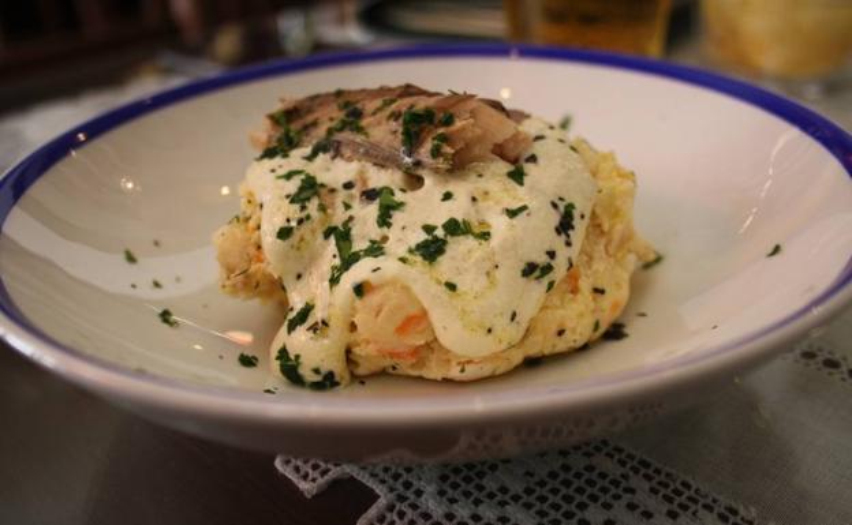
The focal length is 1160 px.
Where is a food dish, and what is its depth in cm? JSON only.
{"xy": [428, 236], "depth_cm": 30.8}
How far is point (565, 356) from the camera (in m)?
0.32
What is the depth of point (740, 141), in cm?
36.4
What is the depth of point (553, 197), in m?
0.32
